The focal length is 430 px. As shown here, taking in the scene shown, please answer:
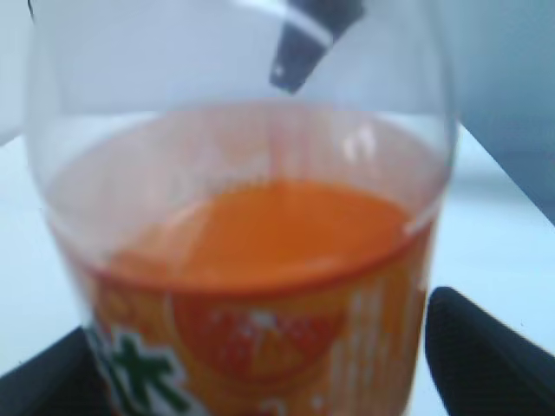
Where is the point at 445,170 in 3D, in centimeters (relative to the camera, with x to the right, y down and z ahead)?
(17.3, -2.4, 44.3)

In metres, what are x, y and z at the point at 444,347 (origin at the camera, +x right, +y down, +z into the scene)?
(0.039, 0.036, 0.100)

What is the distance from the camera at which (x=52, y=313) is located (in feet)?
0.93

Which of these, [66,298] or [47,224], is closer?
[66,298]

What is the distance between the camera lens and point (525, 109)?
0.61 metres

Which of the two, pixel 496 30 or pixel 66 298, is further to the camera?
pixel 496 30

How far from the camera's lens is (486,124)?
628mm

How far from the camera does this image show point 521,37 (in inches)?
22.41

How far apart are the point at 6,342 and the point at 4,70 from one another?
0.47 metres

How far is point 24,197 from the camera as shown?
420mm

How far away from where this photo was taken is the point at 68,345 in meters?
0.08

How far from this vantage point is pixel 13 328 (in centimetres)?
27.0

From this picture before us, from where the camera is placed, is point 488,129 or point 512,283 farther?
point 488,129

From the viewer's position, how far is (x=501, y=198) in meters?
0.39

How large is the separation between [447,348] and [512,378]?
23 mm

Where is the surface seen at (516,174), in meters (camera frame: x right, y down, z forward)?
(0.365, -0.029, 0.658)

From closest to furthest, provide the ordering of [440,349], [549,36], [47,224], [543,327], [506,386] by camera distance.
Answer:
[506,386]
[440,349]
[543,327]
[47,224]
[549,36]

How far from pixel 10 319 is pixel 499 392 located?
11.49 inches

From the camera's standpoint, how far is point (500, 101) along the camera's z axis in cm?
61.2

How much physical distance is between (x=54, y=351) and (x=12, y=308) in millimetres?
248

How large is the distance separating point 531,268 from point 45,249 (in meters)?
0.37

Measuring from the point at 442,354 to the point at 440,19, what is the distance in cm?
56.4

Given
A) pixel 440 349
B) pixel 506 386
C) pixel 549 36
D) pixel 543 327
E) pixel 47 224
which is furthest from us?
pixel 549 36
